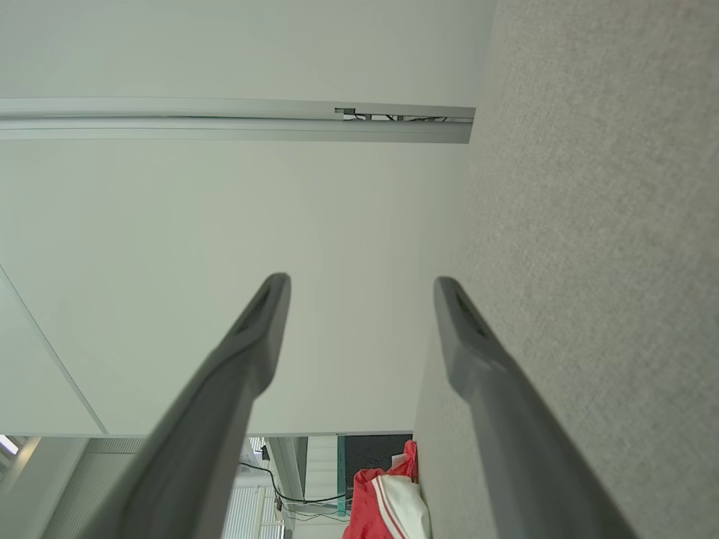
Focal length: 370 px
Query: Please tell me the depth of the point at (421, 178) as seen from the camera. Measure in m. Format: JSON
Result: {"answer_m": 0.694}
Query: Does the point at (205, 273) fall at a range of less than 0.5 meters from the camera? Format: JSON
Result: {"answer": false}
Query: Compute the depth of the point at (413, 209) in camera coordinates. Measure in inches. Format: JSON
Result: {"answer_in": 28.9}
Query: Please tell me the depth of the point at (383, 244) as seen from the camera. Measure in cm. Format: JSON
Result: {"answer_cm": 78.1}
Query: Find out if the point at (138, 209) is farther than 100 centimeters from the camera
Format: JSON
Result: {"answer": false}
